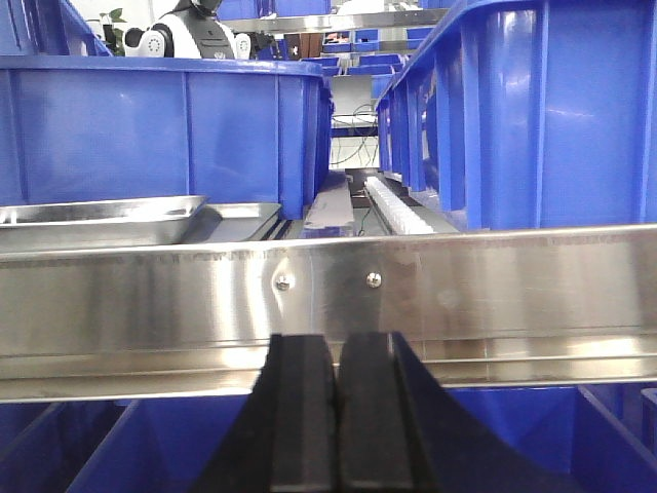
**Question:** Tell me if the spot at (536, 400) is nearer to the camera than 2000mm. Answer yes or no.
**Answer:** Yes

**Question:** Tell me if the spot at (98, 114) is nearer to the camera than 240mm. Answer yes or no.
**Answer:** No

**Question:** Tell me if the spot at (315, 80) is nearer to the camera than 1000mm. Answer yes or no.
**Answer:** Yes

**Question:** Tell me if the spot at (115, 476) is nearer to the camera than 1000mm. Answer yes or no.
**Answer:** Yes

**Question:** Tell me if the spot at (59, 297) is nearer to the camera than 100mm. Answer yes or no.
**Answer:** No

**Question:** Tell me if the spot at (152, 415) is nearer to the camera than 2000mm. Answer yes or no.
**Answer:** Yes

